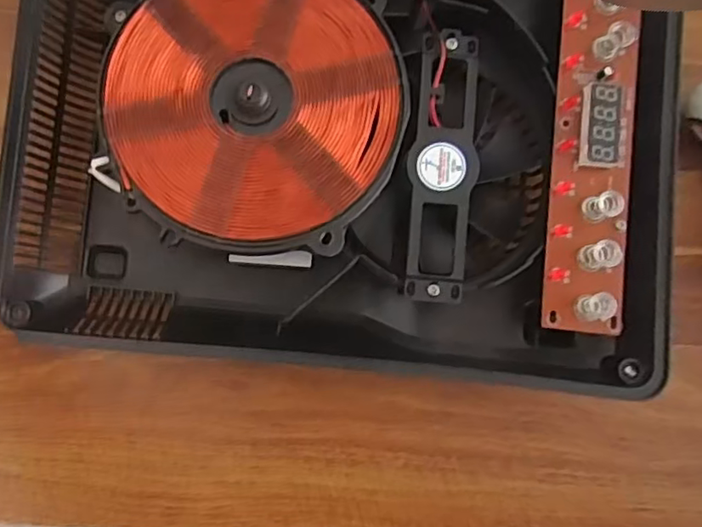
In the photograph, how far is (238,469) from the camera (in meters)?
0.329

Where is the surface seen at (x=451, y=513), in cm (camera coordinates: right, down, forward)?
(5.5, 14.3, 34.1)

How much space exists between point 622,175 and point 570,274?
0.059 meters

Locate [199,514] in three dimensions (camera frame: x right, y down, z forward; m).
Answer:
(-0.088, 0.145, 0.325)

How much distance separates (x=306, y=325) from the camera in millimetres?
322

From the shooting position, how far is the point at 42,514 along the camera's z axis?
312 millimetres

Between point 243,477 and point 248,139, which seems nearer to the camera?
point 248,139

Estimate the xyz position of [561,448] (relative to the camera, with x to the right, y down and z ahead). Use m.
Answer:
(0.117, 0.106, 0.353)

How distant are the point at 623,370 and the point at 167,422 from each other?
0.805 ft

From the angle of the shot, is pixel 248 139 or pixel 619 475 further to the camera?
pixel 619 475

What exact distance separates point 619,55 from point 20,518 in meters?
0.416

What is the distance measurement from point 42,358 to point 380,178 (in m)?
0.218

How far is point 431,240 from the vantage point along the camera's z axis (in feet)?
1.056

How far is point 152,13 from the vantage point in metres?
0.300

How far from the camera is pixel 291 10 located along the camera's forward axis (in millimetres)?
312

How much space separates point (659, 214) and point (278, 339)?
0.203 metres

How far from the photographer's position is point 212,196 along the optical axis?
291mm

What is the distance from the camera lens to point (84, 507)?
31.4 cm

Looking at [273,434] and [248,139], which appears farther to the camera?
[273,434]

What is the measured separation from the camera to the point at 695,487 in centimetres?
36.3

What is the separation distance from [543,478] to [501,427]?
37 mm
